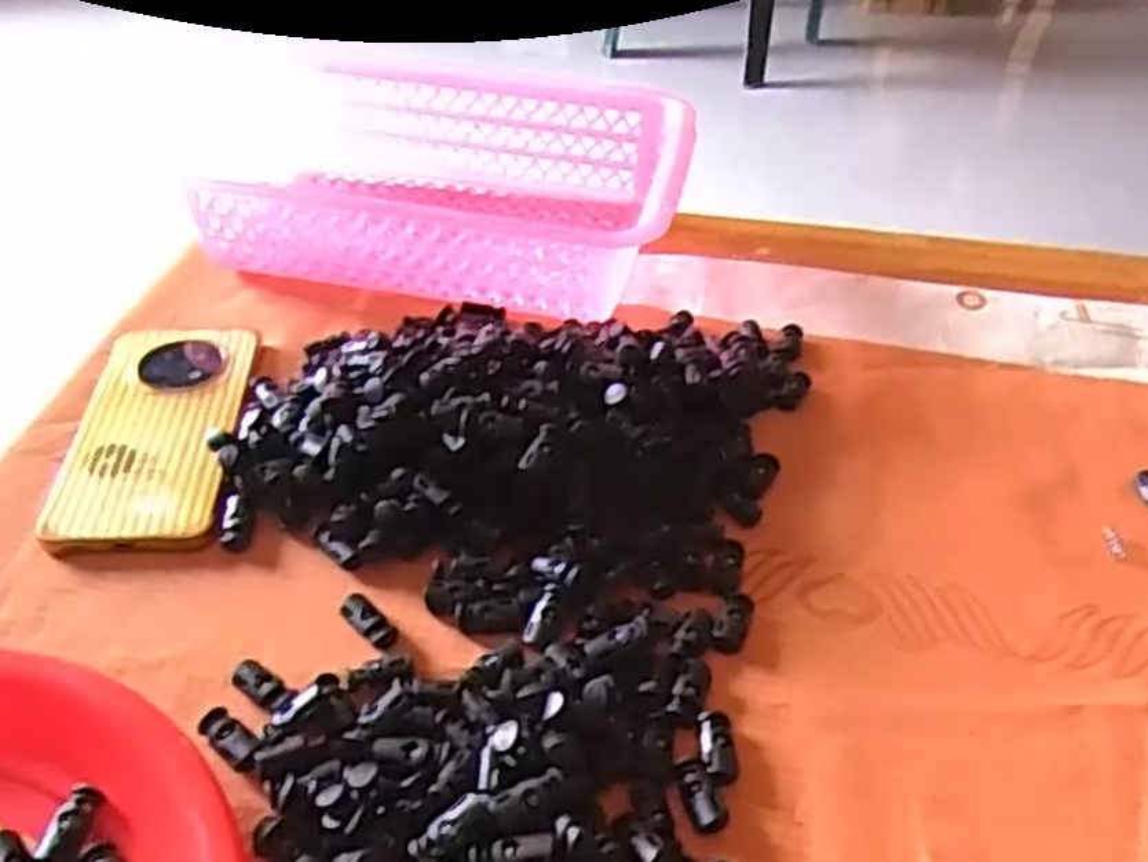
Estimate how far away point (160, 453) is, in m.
0.509
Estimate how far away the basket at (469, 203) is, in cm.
66.2
